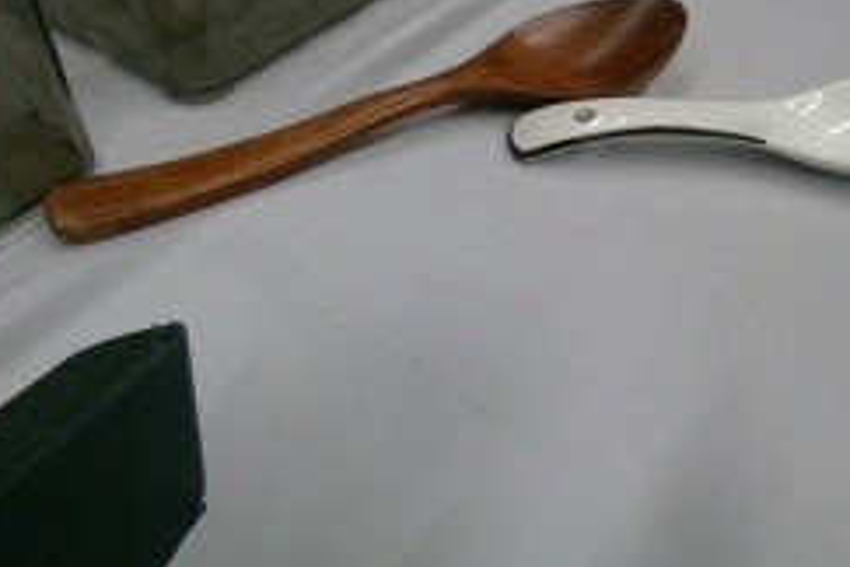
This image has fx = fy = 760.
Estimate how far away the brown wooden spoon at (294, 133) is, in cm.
20.4
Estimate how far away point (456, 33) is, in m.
0.244
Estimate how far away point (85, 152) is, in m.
0.184
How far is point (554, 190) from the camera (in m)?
0.201
